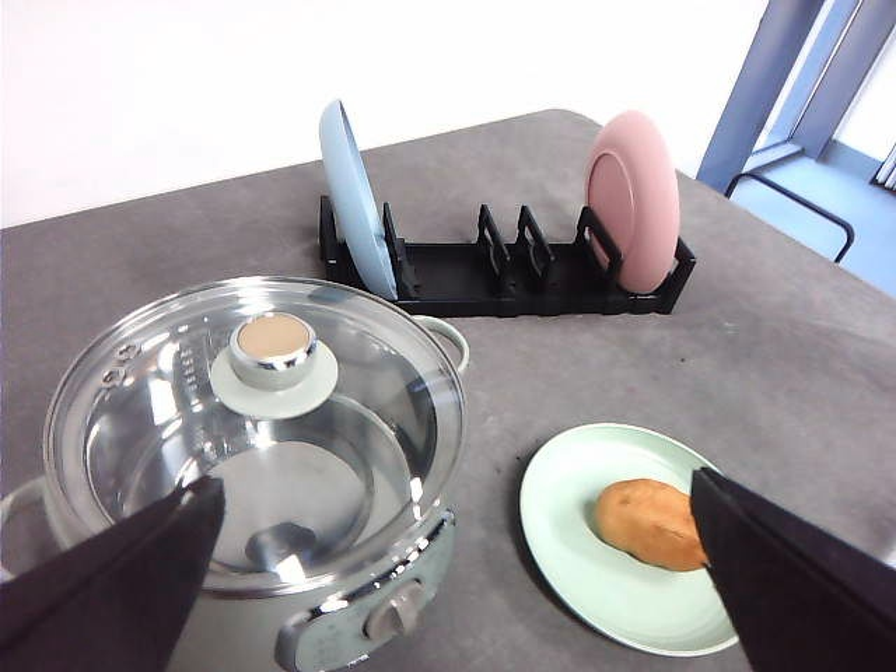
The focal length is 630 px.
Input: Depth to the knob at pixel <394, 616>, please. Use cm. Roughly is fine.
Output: 35
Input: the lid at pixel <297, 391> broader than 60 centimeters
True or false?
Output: False.
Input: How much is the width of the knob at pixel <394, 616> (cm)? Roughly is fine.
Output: 4
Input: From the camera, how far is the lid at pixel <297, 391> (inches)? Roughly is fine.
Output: 14
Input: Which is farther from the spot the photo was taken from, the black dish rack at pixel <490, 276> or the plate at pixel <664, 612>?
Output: black dish rack
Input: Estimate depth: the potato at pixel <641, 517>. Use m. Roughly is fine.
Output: 0.49
